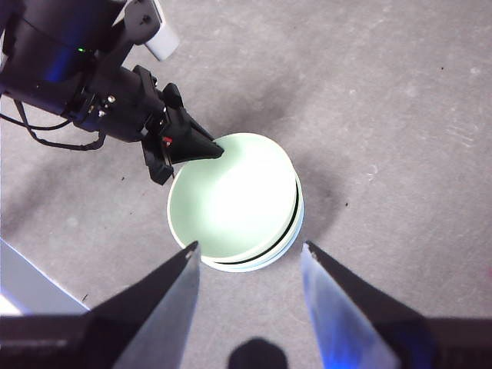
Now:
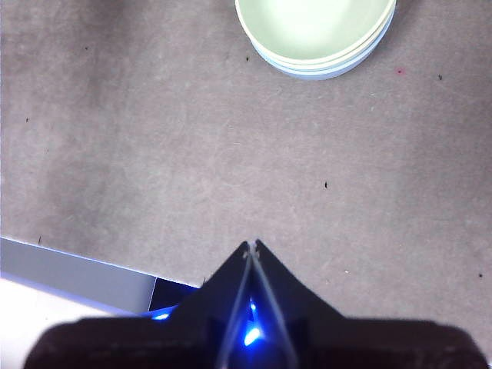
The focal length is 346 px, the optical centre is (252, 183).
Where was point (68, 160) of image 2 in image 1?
[145, 230]
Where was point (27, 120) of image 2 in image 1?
[122, 178]
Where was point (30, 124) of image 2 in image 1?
[123, 184]
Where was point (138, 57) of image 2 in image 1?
hidden
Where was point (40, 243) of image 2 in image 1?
[83, 300]
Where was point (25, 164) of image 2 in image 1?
[103, 217]
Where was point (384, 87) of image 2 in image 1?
[477, 283]
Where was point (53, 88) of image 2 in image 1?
hidden
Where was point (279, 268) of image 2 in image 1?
on the gripper
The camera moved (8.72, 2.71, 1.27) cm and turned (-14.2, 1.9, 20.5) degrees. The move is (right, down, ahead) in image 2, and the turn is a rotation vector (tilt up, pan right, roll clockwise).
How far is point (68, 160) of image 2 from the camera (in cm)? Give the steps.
In image 1: (145, 230)
Lens distortion: small
Without the rotation = (145, 230) rotated by (14.2, -1.9, -20.5) degrees = (142, 182)
Parallax in x = 142 - 68 = 74 px
Pixels from centre = 142 - 252 = -110 px
Depth = (focal length * move right - pixels from centre * move ahead) / parallax = (346 * 8.72 - (-110) * 1.27) / 74 = (3017.12 - (-139.7)) / 74 = 3156.82 / 74 = 42.7 cm
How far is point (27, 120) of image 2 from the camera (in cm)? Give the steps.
In image 1: (122, 178)
Lens distortion: small
Without the rotation = (122, 178) rotated by (14.2, -1.9, -20.5) degrees = (98, 142)
Parallax in x = 98 - 27 = 71 px
Pixels from centre = 98 - 252 = -154 px
Depth = (focal length * move right - pixels from centre * move ahead) / parallax = (346 * 8.72 - (-154) * 1.27) / 71 = (3017.12 - (-195.58)) / 71 = 3212.7 / 71 = 45.2 cm
